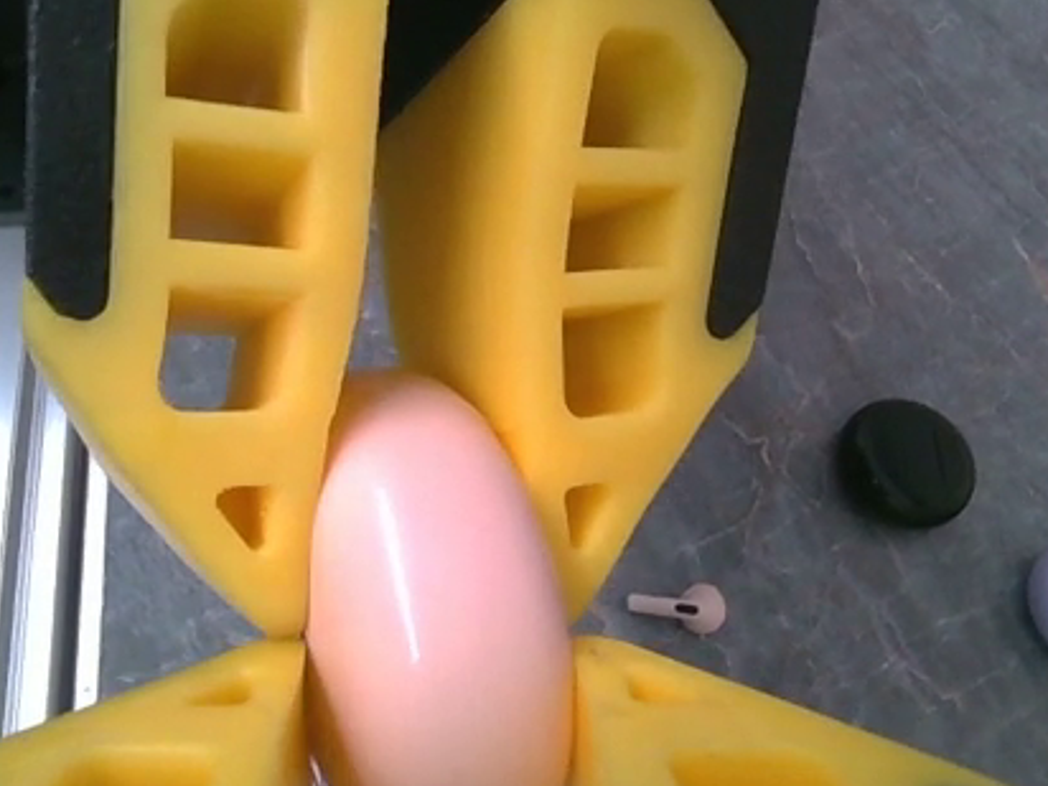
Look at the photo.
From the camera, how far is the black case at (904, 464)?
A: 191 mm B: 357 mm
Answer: B
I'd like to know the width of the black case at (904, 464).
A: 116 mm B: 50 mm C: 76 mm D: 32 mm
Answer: B
